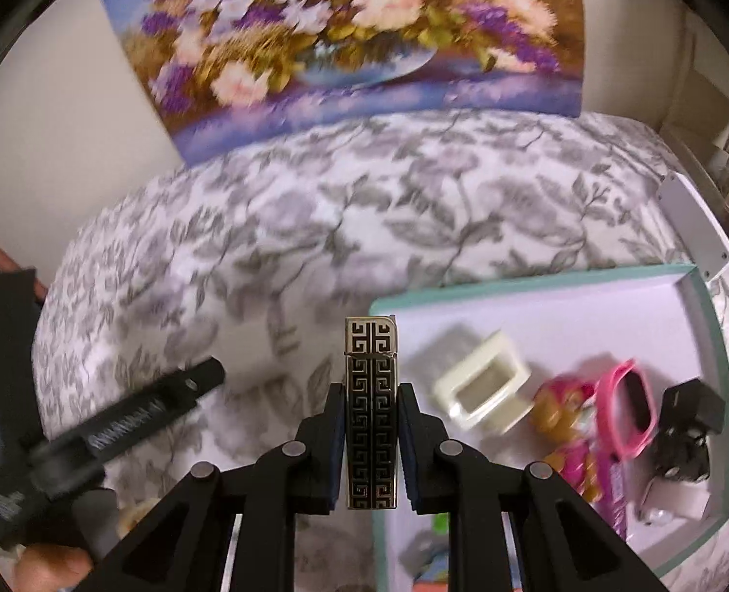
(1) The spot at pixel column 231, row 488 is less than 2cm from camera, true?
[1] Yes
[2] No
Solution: [2] No
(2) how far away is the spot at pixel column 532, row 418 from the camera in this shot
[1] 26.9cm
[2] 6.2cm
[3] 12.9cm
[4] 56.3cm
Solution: [3] 12.9cm
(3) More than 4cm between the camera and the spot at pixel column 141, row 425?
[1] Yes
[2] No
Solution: [1] Yes
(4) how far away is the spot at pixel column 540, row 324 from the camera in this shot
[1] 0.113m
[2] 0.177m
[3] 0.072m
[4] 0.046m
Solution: [2] 0.177m
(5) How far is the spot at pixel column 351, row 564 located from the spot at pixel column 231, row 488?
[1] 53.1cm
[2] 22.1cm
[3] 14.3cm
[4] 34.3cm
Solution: [3] 14.3cm
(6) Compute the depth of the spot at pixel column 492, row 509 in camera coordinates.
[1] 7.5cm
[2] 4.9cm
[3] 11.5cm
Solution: [2] 4.9cm
